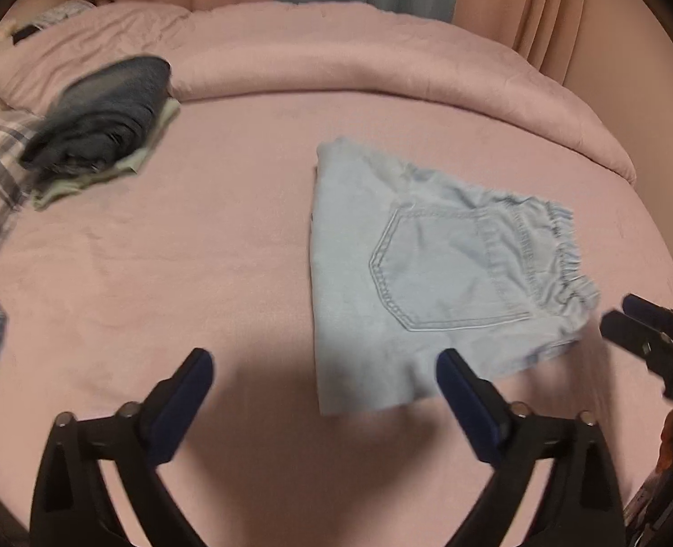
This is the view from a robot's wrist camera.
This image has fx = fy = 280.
Could you work out the distance between the rolled pink duvet at (373,69) and the pink bed sheet at (192,272)? Somewhere around 39.6 centimetres.
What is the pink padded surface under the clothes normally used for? Sleeping on
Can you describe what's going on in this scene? A pair of light blue denim shorts lies folded on a pink bed, with the dark jaws of a gripper reaching in from the bottom of the view. A small stack of folded clothes sits at the upper left, and part of another dark gripper shows at the right edge.
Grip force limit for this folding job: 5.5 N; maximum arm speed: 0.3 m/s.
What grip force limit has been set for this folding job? The grip force limit is set to 5.5 N.
farther from camera: the pink bed sheet at (192,272) or the rolled pink duvet at (373,69)? The rolled pink duvet, I'd say.
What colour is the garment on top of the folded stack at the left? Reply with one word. Black
